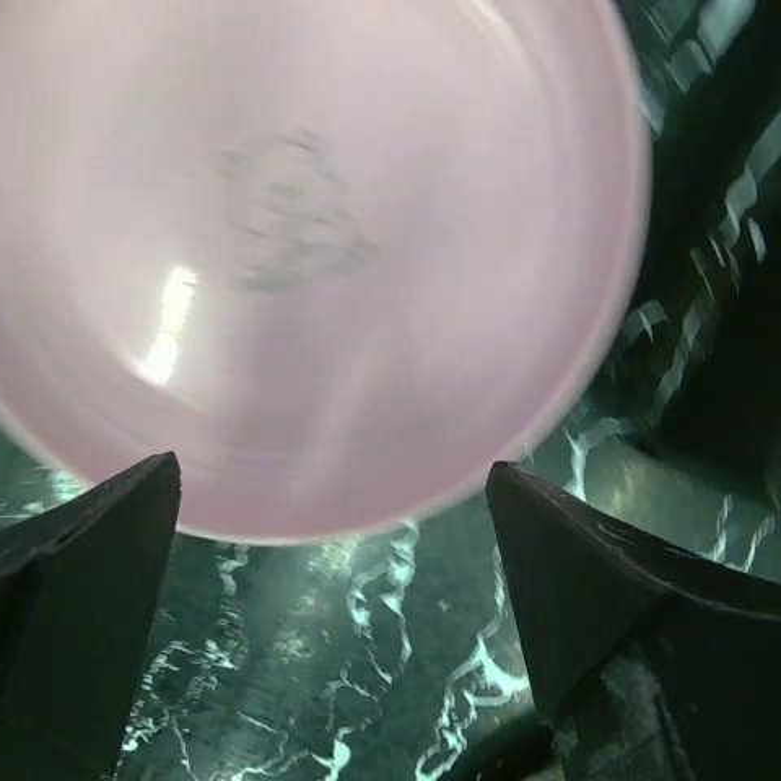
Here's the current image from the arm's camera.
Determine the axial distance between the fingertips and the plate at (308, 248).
It's 8.0 cm.
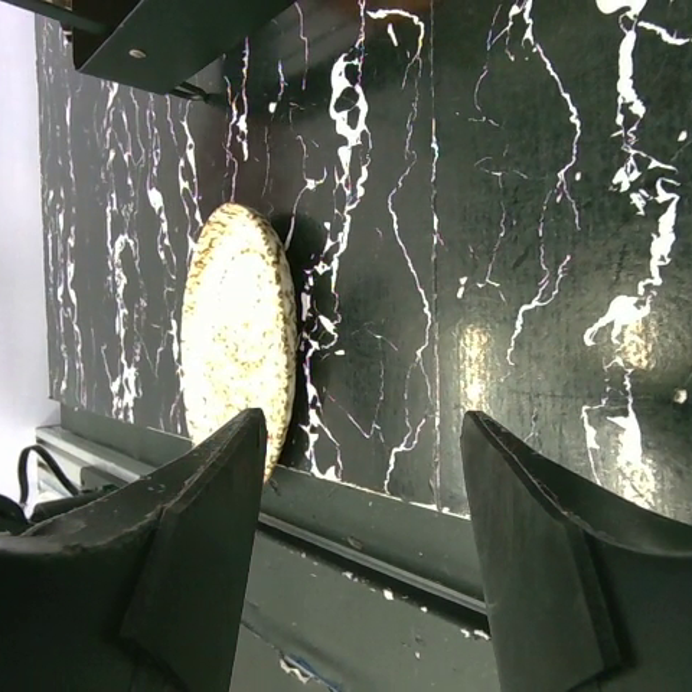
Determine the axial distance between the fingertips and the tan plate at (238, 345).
It's 13.5 cm.
